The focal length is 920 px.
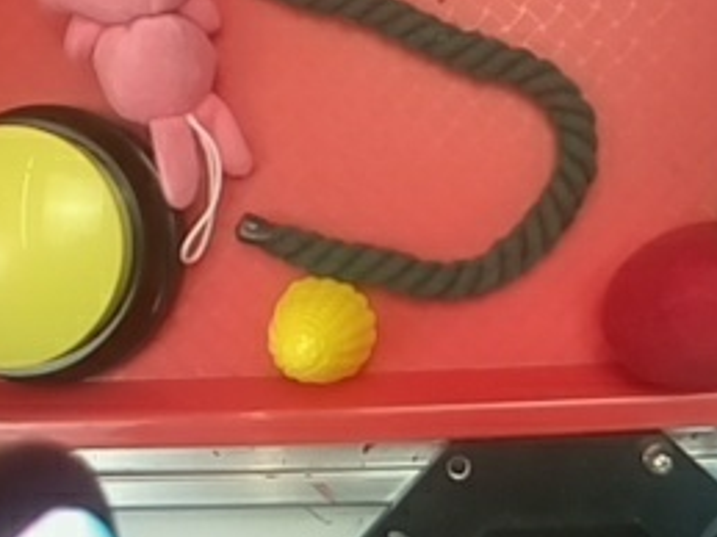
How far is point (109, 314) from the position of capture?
27.4 cm

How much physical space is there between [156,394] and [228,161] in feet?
0.248

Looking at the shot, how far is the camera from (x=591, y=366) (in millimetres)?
286

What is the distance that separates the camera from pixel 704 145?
0.282m

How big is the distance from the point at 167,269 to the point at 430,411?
0.298ft

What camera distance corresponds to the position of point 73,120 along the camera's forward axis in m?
0.284

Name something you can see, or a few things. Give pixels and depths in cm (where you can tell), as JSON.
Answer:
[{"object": "pink plush toy", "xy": [142, 40], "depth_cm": 27.3}, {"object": "yellow button", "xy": [17, 247], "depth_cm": 27.1}, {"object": "green rope", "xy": [577, 150]}]

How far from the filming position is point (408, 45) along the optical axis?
11.38 inches

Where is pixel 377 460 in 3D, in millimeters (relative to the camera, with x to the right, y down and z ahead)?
(6, 61, 300)

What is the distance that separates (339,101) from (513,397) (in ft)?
0.356

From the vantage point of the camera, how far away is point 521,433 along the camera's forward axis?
0.916 ft

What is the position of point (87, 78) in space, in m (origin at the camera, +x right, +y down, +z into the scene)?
(-0.089, -0.061, 0.303)

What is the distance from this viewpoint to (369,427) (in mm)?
285

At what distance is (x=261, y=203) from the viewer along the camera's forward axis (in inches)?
11.73

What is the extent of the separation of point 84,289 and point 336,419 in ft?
0.271
